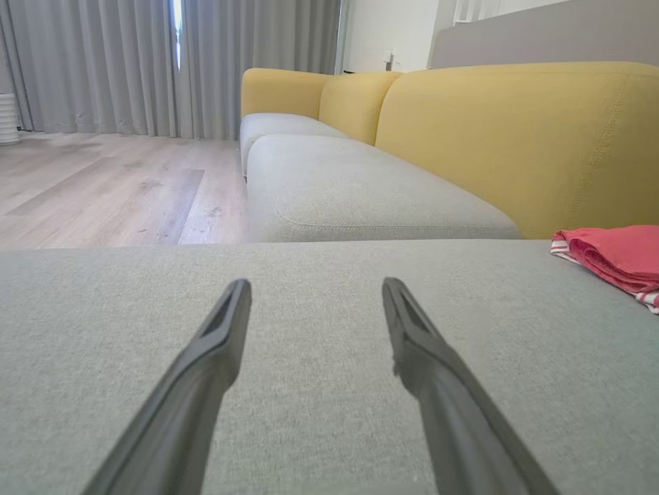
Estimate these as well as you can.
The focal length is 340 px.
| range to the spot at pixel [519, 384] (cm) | 22.7 |
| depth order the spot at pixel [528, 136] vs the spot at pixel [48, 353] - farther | spot at pixel [528, 136] |
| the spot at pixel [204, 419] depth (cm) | 6.6 |
